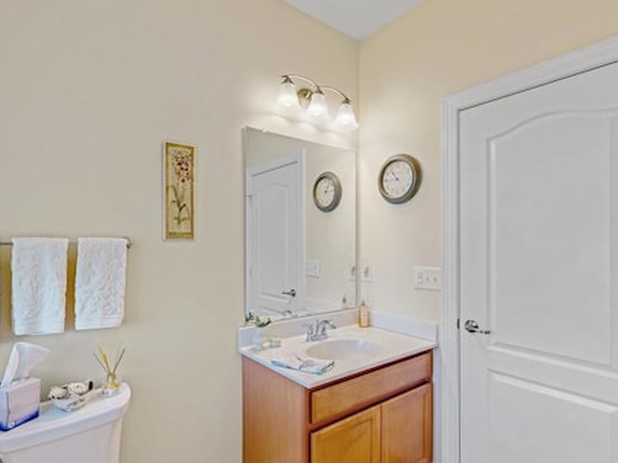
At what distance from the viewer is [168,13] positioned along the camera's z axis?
168cm

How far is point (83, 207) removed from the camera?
1423mm

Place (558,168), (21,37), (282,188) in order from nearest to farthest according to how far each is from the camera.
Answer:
1. (21,37)
2. (558,168)
3. (282,188)

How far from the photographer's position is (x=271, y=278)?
2.01 metres

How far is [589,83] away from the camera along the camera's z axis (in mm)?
1566

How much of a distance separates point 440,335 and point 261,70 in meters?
1.73

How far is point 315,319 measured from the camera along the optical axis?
7.18 ft

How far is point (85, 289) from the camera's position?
136 centimetres

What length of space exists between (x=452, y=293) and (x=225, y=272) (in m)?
1.18

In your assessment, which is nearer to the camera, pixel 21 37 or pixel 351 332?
pixel 21 37

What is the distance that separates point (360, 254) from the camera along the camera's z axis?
96.7 inches

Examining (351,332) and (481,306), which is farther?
(351,332)

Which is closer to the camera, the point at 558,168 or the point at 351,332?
the point at 558,168

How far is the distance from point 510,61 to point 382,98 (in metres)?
0.73

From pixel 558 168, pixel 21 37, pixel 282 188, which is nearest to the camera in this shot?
pixel 21 37

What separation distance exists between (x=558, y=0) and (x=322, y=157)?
4.19ft

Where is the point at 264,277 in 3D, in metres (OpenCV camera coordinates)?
(-0.25, 0.25, 1.97)

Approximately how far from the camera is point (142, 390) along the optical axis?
1531mm

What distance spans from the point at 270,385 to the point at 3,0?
6.08 feet

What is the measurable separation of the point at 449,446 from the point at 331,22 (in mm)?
2516

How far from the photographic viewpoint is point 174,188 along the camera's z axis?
1.66 metres

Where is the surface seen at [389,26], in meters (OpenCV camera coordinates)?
(0.48, -1.25, 2.33)

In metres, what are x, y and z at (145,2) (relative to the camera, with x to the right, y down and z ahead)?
(-0.73, -1.01, 1.61)
